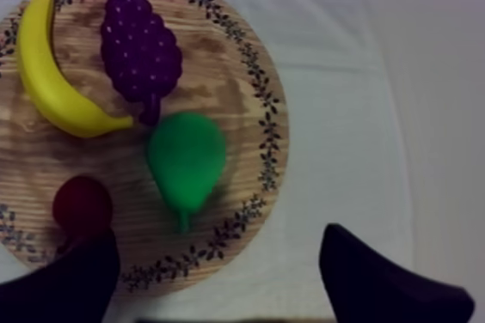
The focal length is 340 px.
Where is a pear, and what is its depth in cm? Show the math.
Location: (186, 163)
Endpoints: (162, 194), (209, 118)
Size in pixels = √((209 − 162)² + (194 − 118)²) = 89 px
True size ≈ 6.7 cm
Depth = focal length × true size / size in pixels = 340 × 6.7 / 89 = 25.6 cm
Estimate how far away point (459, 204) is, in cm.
36.4
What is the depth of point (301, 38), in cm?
35.9
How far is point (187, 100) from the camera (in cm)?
29.7
